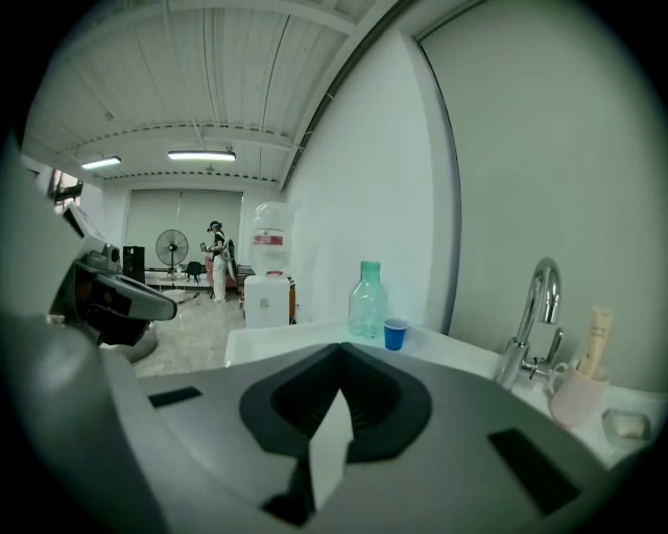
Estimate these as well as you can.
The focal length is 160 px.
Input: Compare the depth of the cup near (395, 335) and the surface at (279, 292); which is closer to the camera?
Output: The cup near (395, 335)
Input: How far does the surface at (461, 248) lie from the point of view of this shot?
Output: Approx. 44.6 cm
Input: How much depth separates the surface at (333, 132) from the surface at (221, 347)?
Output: Approx. 18.4 cm
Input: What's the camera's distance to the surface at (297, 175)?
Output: Approx. 242.9 cm
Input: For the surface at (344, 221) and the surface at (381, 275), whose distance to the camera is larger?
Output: The surface at (344, 221)
